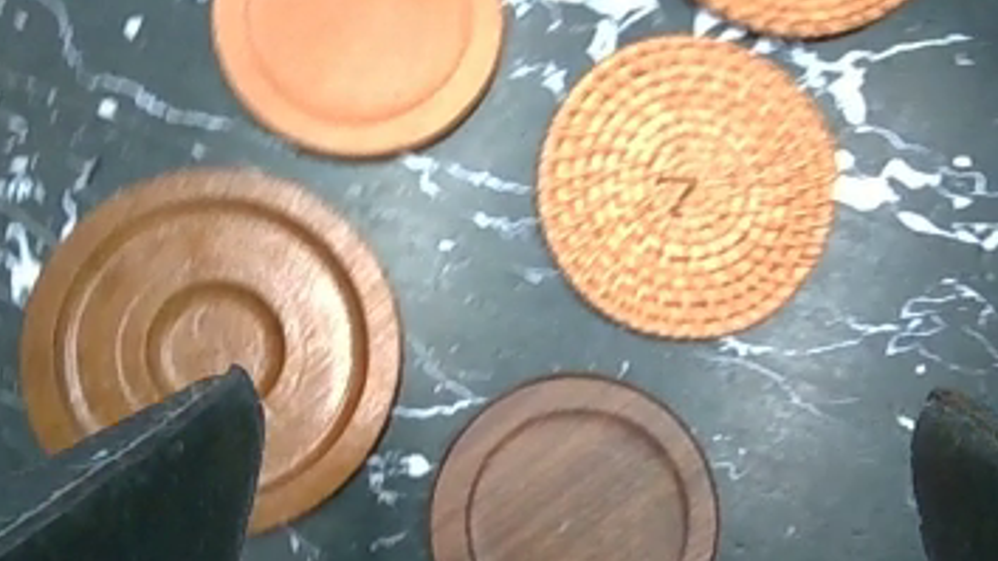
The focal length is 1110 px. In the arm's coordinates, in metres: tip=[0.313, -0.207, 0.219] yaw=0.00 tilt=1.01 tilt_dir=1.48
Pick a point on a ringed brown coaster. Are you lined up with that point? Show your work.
Ringed brown coaster: at (686, 162)
Going straight down, the gripper lands at: (500, 422)
Error right in the image ~ 0.057 m
Error up in the image ~ 0.083 m
Image right, in the arm's axes = (cos(yaw), sin(yaw)) = (cos(0.00), sin(0.00)) = (1.000, 0.000)
Image up, in the arm's axes = (-sin(yaw), cos(yaw)) = (0.000, 1.000)
Move = error right * image right + error up * image up = 0.057 * (1.000, 0.000) + 0.083 * (0.000, 1.000) = (0.057, 0.083) m
New position = tip + move = (0.313, -0.207) + (0.057, 0.083) = (0.370, -0.124) m
Distance to move = sqrt(0.057**2 + 0.083**2) = 0.101 m
Lined up (within 0.02 m)? 0.101 >= 0.02, so no
